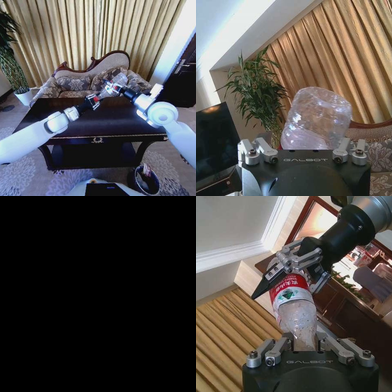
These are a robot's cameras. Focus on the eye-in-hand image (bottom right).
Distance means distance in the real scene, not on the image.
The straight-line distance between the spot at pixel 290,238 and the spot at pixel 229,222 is 1.0 m.
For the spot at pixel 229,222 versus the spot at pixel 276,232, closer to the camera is the spot at pixel 229,222.
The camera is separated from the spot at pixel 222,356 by 2.2 m.
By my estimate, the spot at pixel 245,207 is 2.1 m from the camera.
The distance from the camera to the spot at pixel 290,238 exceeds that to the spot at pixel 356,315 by 0.4 m.
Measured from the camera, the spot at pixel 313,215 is 2.6 m away.
